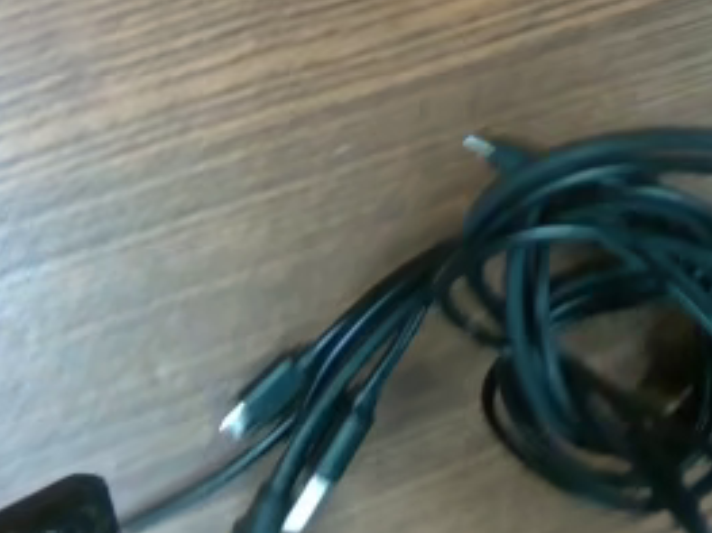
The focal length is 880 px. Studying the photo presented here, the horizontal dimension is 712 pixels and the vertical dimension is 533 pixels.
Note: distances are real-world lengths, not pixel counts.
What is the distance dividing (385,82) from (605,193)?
58 mm

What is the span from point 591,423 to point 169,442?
9.8 centimetres

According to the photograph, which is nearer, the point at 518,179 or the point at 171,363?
the point at 518,179

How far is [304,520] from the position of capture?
0.653ft

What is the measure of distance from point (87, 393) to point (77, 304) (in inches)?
0.81

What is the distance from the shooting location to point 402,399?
0.22m

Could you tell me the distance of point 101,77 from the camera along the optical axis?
21.1cm

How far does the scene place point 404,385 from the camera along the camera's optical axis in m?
0.22

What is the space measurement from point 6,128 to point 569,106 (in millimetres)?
128

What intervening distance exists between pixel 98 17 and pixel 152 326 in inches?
2.78

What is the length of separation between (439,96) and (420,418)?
0.08 meters

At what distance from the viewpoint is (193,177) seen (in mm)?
213

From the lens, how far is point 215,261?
0.21 meters

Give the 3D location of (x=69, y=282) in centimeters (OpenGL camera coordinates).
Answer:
(-6.3, -0.3, -21.6)

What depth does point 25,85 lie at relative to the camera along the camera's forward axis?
212 mm

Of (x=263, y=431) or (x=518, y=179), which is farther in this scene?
(x=263, y=431)

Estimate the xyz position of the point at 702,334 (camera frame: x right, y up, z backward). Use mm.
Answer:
(85, -17, -206)

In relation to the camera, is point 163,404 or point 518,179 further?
point 163,404

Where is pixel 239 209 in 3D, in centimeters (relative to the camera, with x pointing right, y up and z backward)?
(-2.6, 1.3, -21.4)

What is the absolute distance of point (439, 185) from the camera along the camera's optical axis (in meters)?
0.21

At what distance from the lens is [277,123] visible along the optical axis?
8.34 inches
